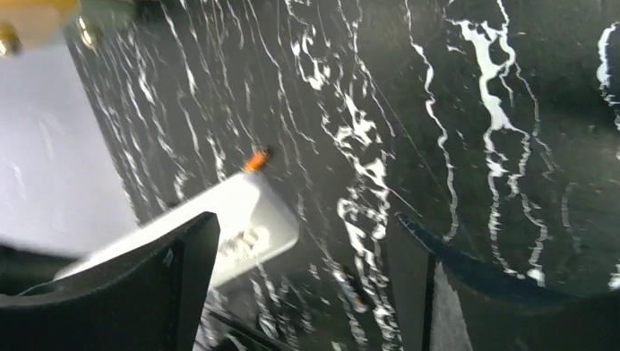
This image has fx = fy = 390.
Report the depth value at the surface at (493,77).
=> Around 20.7 cm
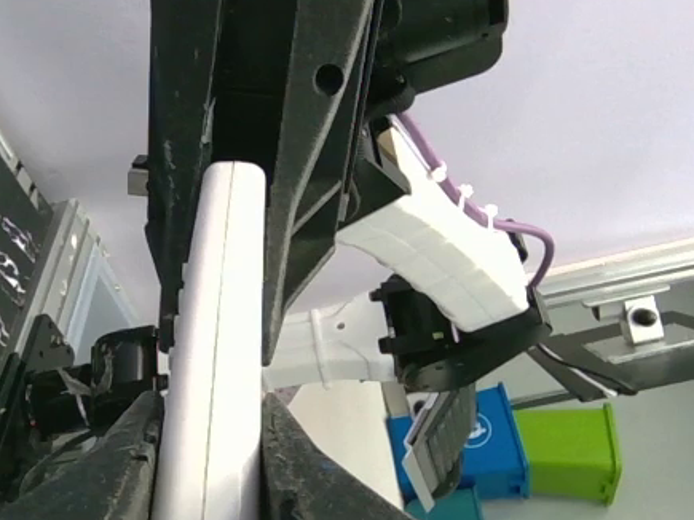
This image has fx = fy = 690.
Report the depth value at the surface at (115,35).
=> Around 67.7 cm
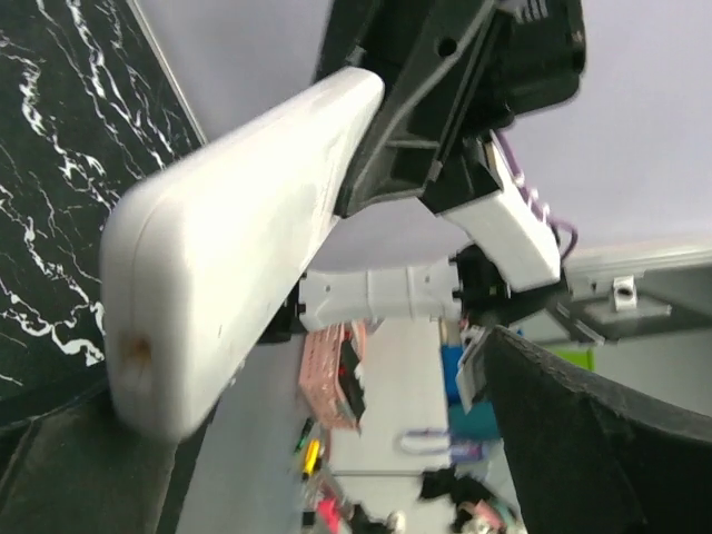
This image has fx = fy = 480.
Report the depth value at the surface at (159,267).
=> Around 6.2 cm
